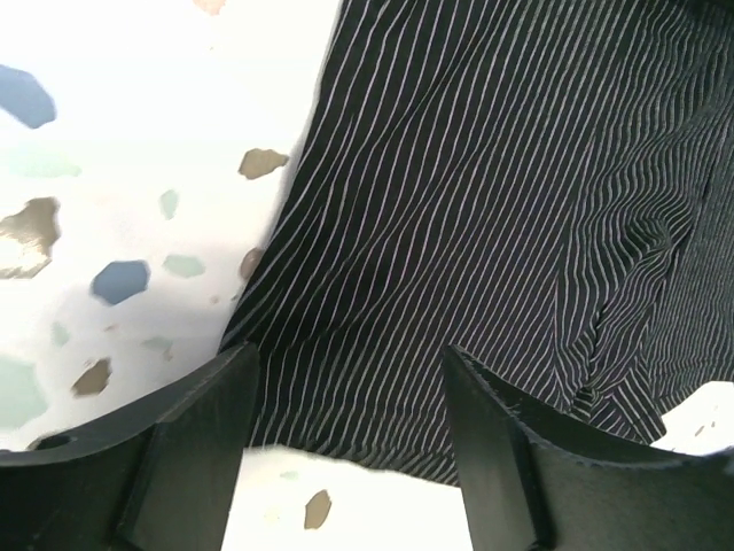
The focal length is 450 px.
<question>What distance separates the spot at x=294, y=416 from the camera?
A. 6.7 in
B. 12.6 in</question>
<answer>A</answer>
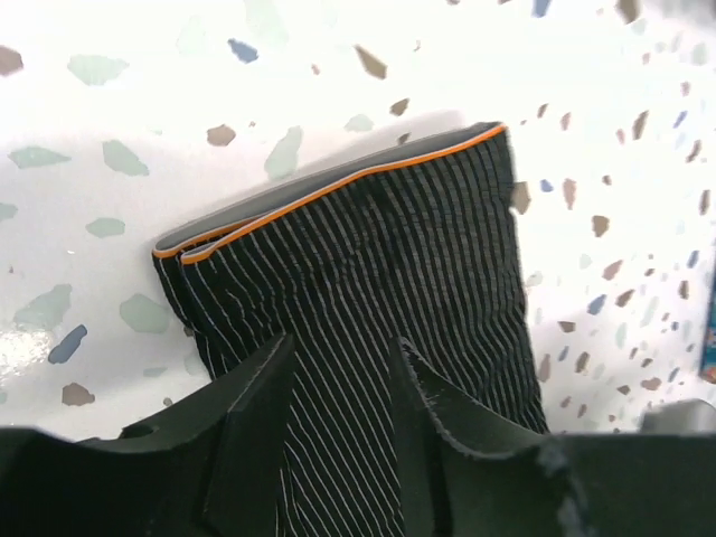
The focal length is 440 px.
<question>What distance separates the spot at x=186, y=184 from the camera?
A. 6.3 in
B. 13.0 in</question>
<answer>A</answer>
